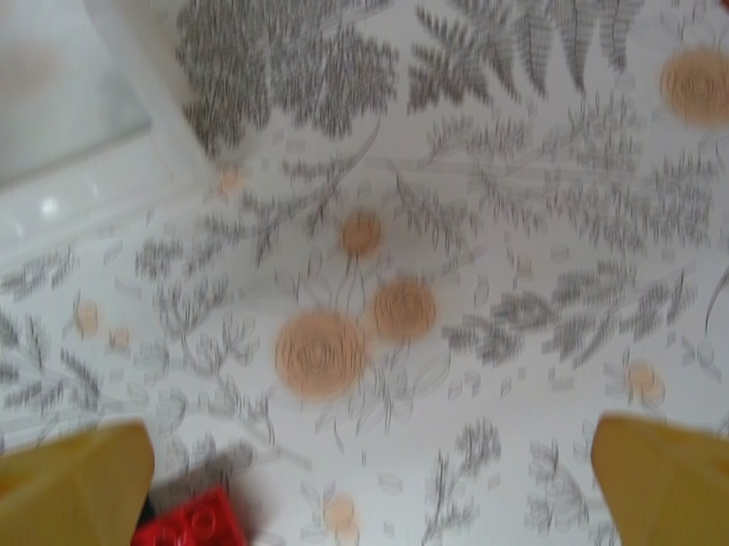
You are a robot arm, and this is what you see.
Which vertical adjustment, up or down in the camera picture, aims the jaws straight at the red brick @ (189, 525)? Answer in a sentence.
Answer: For the fingers to point right at the red brick @ (189, 525), the wrist-cam view says move down.
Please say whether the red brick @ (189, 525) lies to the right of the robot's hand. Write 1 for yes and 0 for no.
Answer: 0
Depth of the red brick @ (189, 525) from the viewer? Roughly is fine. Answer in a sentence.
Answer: The picture puts the red brick @ (189, 525) at a depth of 166 mm.
